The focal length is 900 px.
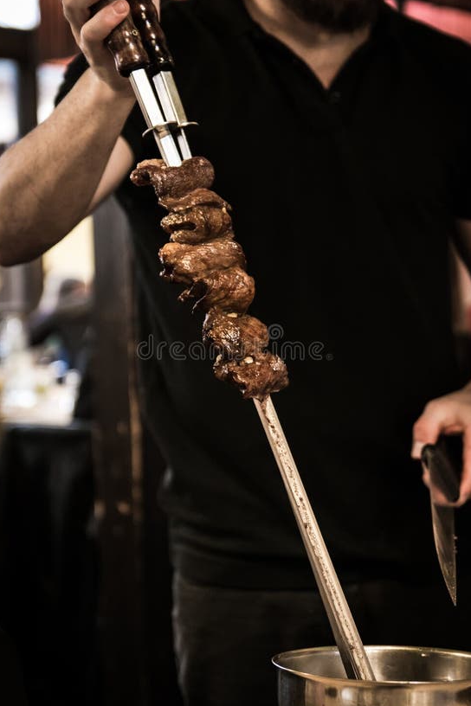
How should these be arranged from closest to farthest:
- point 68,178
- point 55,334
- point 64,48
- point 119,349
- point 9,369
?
point 68,178 → point 119,349 → point 64,48 → point 9,369 → point 55,334

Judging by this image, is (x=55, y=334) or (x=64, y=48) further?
(x=55, y=334)

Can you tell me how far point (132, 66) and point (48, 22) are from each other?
2.41 m

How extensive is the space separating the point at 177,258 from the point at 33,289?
5.94 m

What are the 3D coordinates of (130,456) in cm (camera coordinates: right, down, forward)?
(-28, 27, 237)

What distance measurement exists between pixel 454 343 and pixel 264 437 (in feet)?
1.33

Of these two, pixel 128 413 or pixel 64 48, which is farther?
pixel 64 48

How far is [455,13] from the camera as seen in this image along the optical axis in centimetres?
439

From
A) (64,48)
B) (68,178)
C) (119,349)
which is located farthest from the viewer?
(64,48)

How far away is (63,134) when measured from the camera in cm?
112

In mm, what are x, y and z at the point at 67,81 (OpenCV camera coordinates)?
(-251, -404, 1334)

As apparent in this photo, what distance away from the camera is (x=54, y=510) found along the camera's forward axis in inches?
123

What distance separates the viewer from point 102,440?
7.98 ft

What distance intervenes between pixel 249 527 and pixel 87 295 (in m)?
4.51

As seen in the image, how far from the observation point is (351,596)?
133 cm

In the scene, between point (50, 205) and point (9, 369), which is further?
point (9, 369)

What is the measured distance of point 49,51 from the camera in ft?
10.1

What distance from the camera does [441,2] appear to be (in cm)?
374

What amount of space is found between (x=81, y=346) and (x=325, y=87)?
3847mm

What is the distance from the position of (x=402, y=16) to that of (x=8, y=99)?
19.9 ft

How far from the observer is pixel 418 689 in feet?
2.28

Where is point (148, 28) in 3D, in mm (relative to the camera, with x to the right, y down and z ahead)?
(-86, -319, 881)

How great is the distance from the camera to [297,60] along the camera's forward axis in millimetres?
1424
